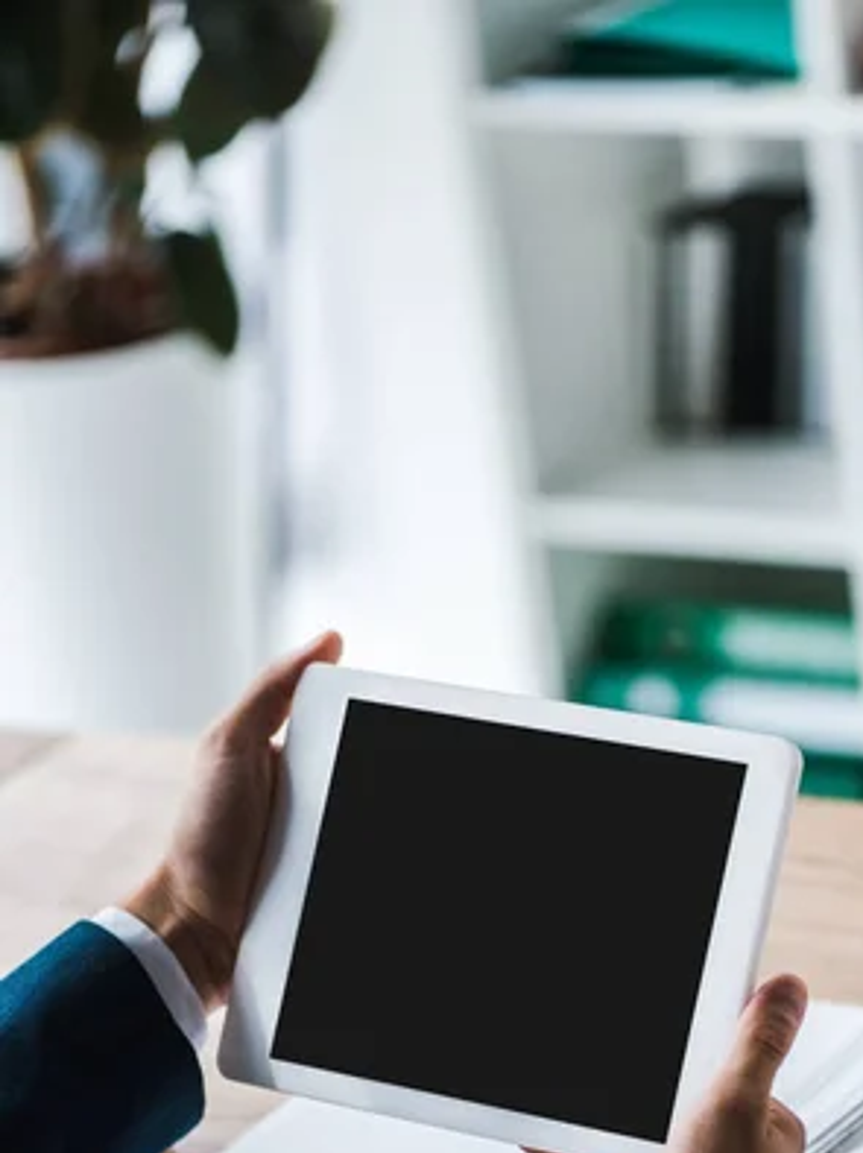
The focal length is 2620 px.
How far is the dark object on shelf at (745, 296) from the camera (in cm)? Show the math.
Edge pixels: (734, 190), (734, 434)
Physical size ≈ 26.3 cm
Size in pixels = 434 - 190 = 244 px
Depth = focal length · physical size / size in pixels = 2620 · 26.3 / 244 = 282.4 cm
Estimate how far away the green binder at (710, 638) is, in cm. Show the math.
Edge pixels: (597, 626), (856, 651)
Physical size ≈ 27.9 cm
Size in pixels = √((856 - 597)² + (651 - 626)²) = 260 px
Depth = focal length · physical size / size in pixels = 2620 · 27.9 / 260 = 281.1 cm
